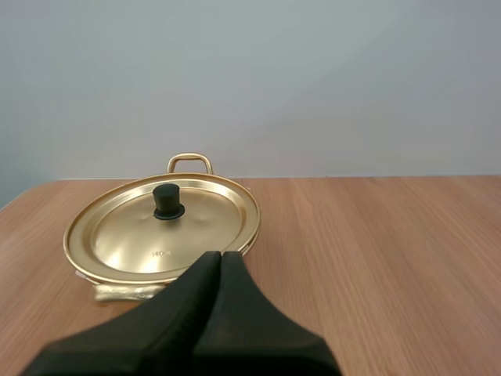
- Planning a pinch grasp: is the black knob at (168, 202) narrower than the 5 centimetres finger gap?
(A) No
(B) Yes
- (B) Yes
- How long is the black knob at (168, 202) physically?
(A) 1.6 centimetres
(B) 3.2 centimetres
- (B) 3.2 centimetres
